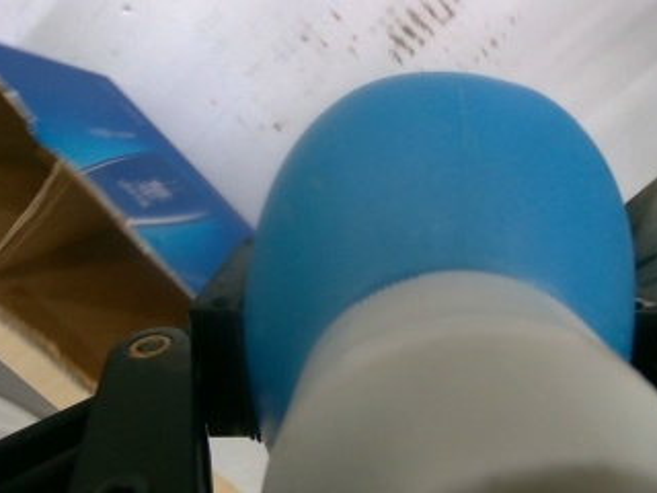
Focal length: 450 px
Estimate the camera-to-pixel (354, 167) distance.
8.5 cm
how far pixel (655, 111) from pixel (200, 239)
38.7 cm
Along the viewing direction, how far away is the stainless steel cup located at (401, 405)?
I can't see the stainless steel cup here.
